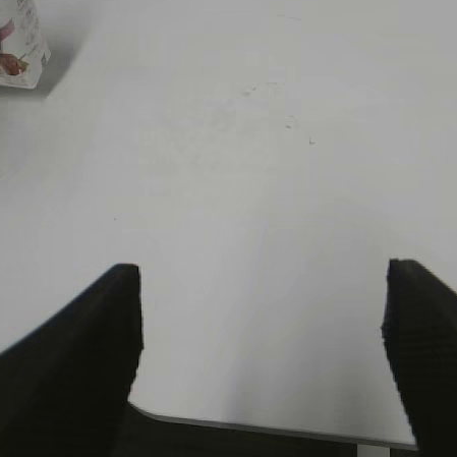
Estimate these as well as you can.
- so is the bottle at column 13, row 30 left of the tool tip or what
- yep
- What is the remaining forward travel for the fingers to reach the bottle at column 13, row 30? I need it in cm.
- 34.6 centimetres
